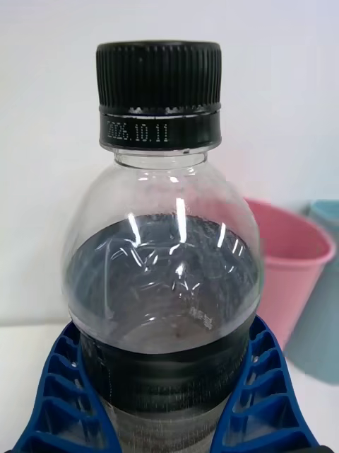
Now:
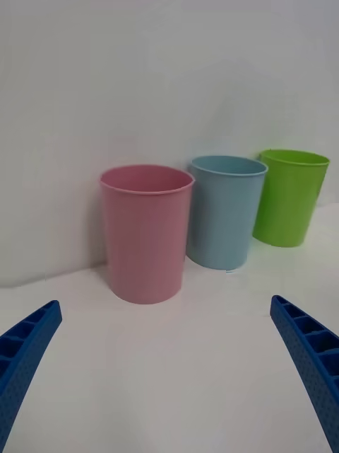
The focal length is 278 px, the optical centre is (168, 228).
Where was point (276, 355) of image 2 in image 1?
out of view
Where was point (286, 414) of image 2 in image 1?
out of view
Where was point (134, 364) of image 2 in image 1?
out of view
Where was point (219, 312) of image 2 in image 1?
out of view
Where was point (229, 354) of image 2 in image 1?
out of view
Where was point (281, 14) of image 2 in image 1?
out of view
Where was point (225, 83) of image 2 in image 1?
out of view
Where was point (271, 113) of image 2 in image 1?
out of view
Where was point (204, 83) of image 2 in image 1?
out of view
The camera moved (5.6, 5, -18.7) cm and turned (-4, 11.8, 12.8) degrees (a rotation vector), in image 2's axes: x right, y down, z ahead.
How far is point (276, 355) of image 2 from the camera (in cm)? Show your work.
Same point in image 1: out of view, so can't triangulate
Depth by eye ≈ 41.5 cm
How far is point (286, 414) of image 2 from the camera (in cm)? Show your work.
Same point in image 1: out of view, so can't triangulate
Depth by eye ≈ 33.6 cm
